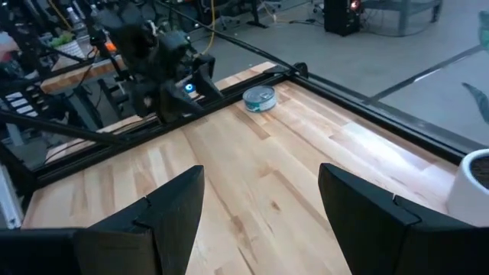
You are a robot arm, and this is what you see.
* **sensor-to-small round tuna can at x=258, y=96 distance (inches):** 25.5
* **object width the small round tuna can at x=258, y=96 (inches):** 3.2
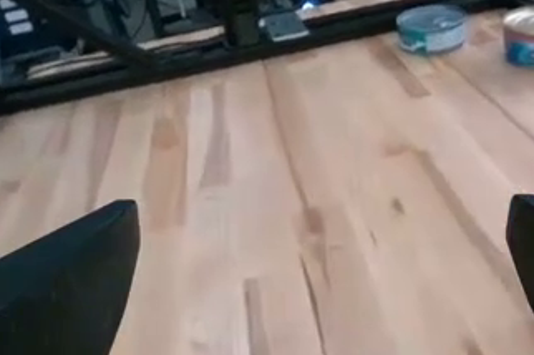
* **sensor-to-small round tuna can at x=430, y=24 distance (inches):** 26.2
